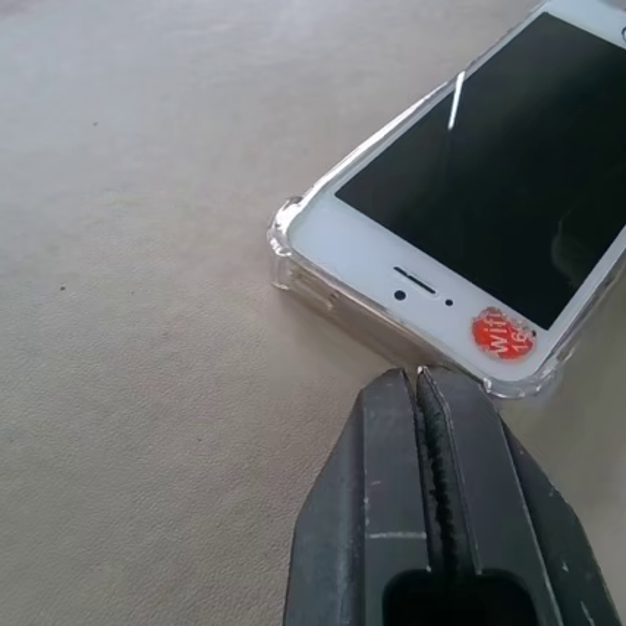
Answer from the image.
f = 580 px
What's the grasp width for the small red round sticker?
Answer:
0.01 m
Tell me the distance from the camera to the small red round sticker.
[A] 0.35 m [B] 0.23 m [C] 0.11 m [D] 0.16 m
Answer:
C
